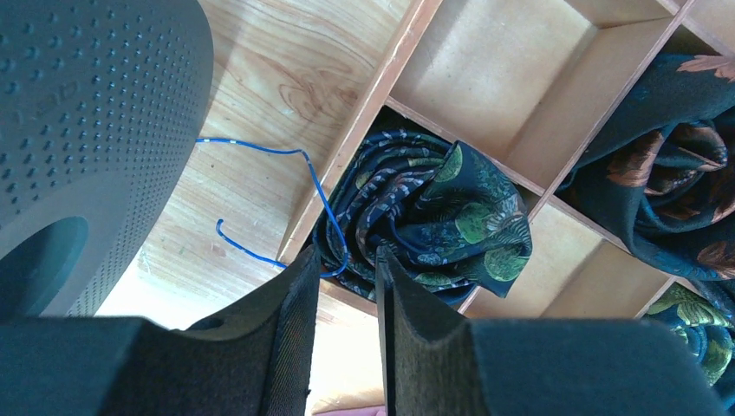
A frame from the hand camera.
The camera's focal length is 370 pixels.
Quick sanity check: is the black perforated spool at x=106, y=61 closer than 3 inches to the end effector tips? No
